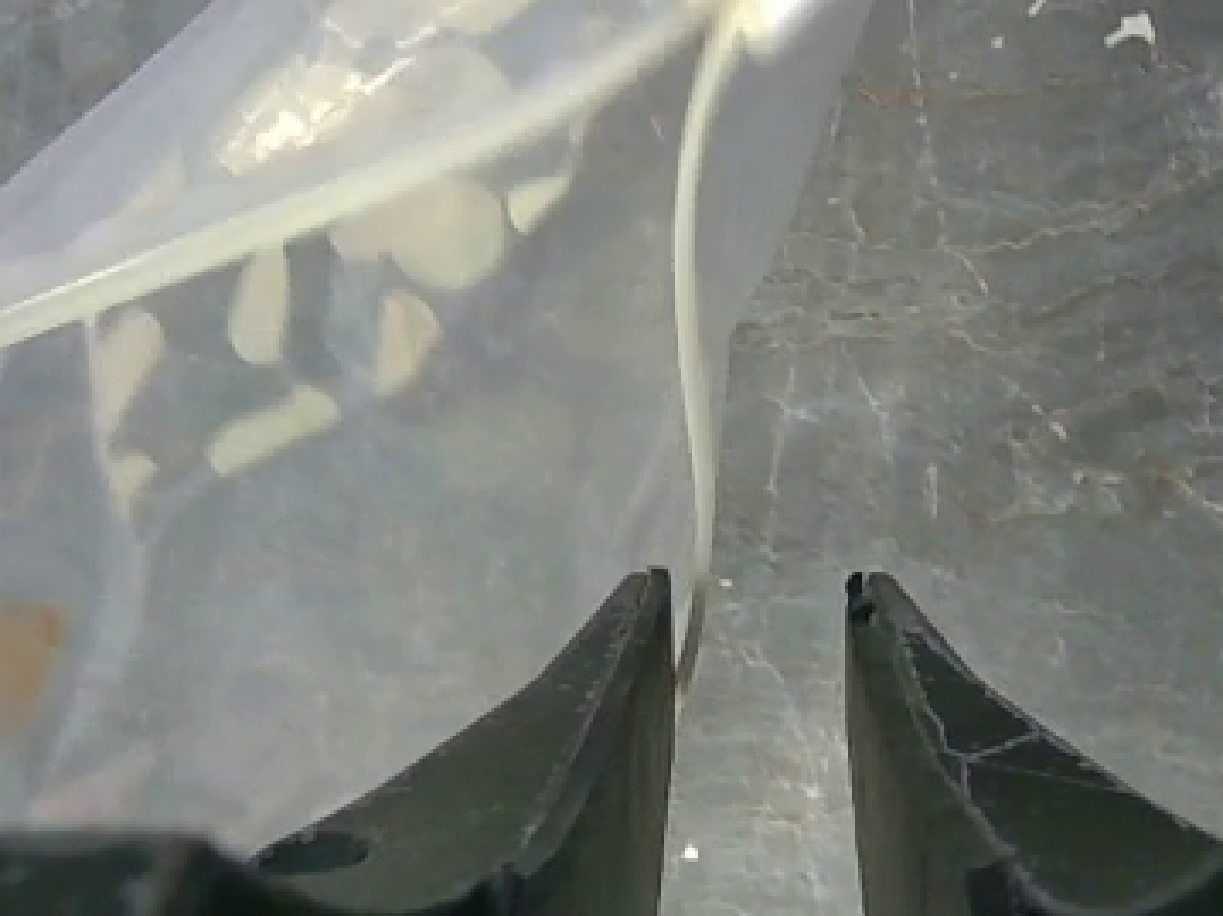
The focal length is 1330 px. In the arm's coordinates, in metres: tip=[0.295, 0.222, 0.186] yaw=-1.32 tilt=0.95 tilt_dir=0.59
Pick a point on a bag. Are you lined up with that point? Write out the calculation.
Bag: at (301, 400)
Where the gripper would land, going straight down: (1076, 502)
Gap right in the image ≈ -0.230 m
Gap up in the image ≈ 0.026 m
Image right, in the arm's axes = (cos(yaw), sin(yaw)) = (cos(-1.32), sin(-1.32)) = (0.248, -0.969)
Image up, in the arm's axes = (-sin(yaw), cos(yaw)) = (0.969, 0.248)
Move = gap right * image right + gap up * image up = -0.230 * (0.248, -0.969) + 0.026 * (0.969, 0.248) = (-0.032, 0.229) m
New position = tip + move = (0.295, 0.222) + (-0.032, 0.229) = (0.263, 0.451) m
Length of the move = sqrt((-0.032)^2 + 0.229^2) = 0.231 m
Lined up (within 0.02 m)? 0.231 >= 0.02, so no
